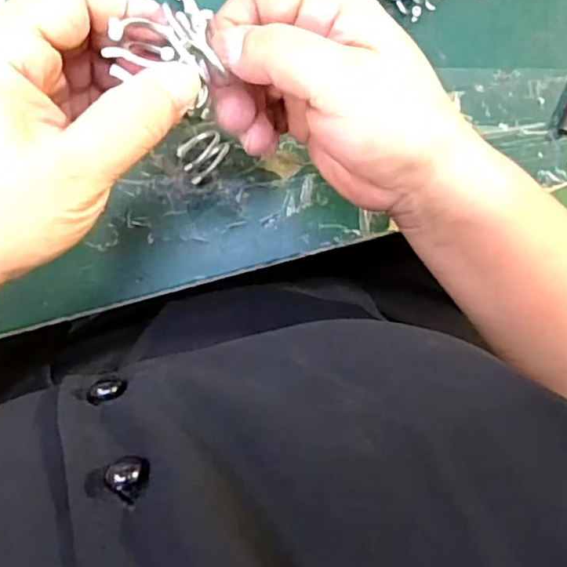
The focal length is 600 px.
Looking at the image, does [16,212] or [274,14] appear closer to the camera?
[16,212]

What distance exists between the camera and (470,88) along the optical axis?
313 mm

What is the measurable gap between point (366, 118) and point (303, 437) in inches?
4.29

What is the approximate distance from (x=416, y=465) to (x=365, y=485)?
1.6 cm

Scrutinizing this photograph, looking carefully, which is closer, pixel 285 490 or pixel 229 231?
pixel 285 490

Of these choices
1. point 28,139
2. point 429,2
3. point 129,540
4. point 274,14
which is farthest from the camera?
point 429,2

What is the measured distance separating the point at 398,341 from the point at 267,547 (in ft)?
0.308

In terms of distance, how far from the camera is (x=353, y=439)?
0.584 feet

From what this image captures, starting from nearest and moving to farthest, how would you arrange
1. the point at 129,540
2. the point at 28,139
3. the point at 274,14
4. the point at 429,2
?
1. the point at 129,540
2. the point at 28,139
3. the point at 274,14
4. the point at 429,2

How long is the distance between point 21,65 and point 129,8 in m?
0.043

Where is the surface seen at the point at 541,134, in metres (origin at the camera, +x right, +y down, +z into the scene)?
(0.143, -0.083, 0.315)

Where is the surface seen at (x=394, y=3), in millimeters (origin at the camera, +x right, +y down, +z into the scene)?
(60, -152, 309)

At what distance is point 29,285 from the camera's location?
0.301 meters

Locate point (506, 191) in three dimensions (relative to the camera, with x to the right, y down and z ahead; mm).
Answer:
(90, -37, 232)

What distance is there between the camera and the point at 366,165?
220 millimetres

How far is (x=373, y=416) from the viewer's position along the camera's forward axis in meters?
0.185

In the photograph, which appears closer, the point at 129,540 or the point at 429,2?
the point at 129,540

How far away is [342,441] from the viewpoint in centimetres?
17.8

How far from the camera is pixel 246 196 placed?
1.005 feet

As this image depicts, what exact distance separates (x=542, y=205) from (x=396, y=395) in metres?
0.117

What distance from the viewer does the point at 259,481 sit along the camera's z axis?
169 mm

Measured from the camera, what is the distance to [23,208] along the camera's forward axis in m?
0.194

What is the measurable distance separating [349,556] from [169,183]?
0.674 feet
